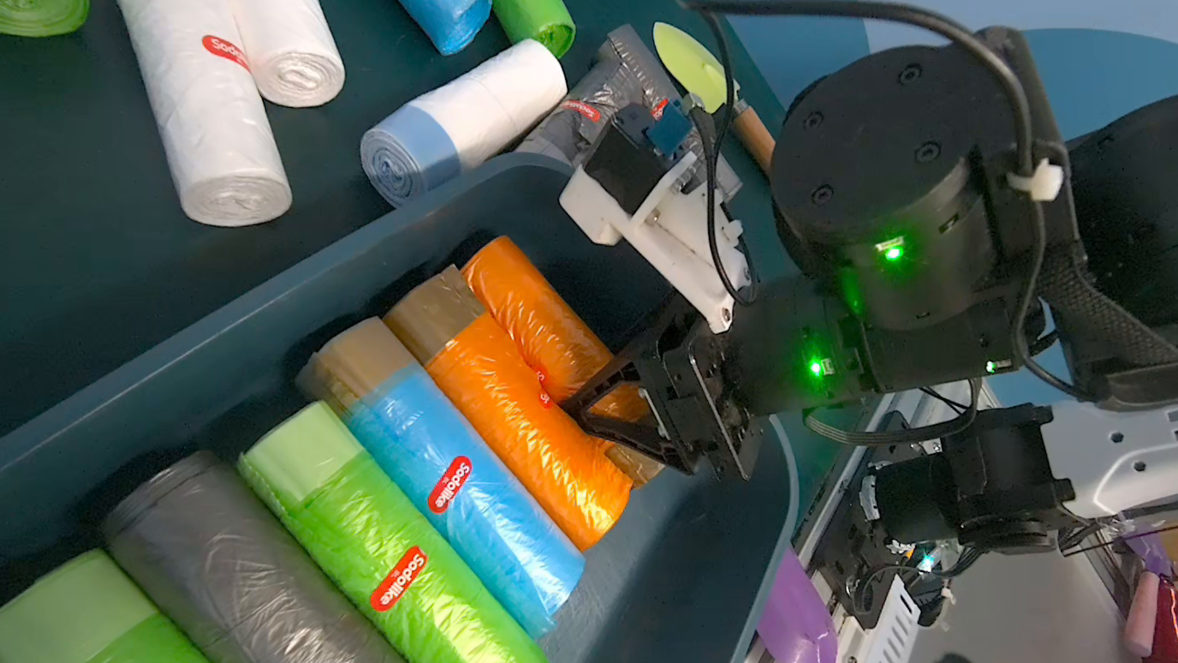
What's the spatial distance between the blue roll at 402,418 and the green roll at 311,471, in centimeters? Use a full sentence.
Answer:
The vector from the blue roll at 402,418 to the green roll at 311,471 has a length of 3.9 centimeters.
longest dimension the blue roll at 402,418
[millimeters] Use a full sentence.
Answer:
The estimated length of the blue roll at 402,418 is 145 millimeters.
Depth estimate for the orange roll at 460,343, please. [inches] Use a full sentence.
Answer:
The range from the camera to the orange roll at 460,343 is 10.7 inches.
